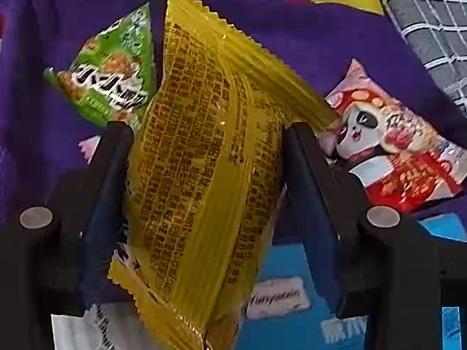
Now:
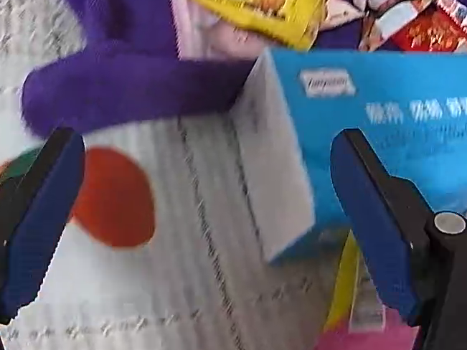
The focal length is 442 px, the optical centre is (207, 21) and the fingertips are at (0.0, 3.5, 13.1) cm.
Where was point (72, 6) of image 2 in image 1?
out of view
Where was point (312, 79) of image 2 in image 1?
[256, 295]
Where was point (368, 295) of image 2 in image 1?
out of view
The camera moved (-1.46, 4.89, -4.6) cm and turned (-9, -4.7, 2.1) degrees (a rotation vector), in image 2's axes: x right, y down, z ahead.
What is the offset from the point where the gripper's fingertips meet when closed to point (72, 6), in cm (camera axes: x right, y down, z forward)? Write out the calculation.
In image 1: out of view, so can't triangulate
Depth ≈ 22.8 cm
Right of the camera ≈ -7.2 cm
Down from the camera ≈ -0.8 cm
From the fingertips = (right, down, depth) - fingertips = (-7.2, -0.8, 22.8) - (0.0, 3.5, 13.1) = (-7.2, -4.3, 9.7) cm
Would the fingertips close on that exact spot? no
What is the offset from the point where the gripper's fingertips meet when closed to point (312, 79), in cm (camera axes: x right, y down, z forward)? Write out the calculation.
In image 1: (256, 295)
Lens distortion: too large to triangulate
Depth ≈ 19.3 cm
Right of the camera = (x - centre x) × depth / focal length = (312 - 207) × 19.3 / 442 = 4.6 cm
Down from the camera = (y - centre y) × depth / focal length = (79 - 21) × 19.3 / 442 = 2.5 cm
From the fingertips = (right, down, depth) - fingertips = (4.6, 2.5, 19.3) - (0.0, 3.5, 13.1) = (4.6, -1.0, 6.2) cm
Would the fingertips close on that exact spot? no
